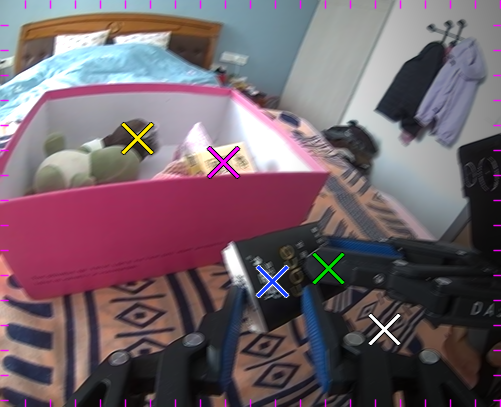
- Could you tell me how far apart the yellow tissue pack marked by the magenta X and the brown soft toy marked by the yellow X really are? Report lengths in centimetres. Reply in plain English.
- Straight line: 11.1 cm.
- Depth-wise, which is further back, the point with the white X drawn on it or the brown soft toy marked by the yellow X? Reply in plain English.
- The brown soft toy marked by the yellow X, by depth.
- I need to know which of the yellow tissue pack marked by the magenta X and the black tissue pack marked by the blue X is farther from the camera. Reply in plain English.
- The yellow tissue pack is more distant.
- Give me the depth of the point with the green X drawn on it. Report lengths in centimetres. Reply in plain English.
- 12.0 cm.
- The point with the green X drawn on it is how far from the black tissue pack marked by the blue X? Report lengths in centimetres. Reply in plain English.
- ~2.9 cm
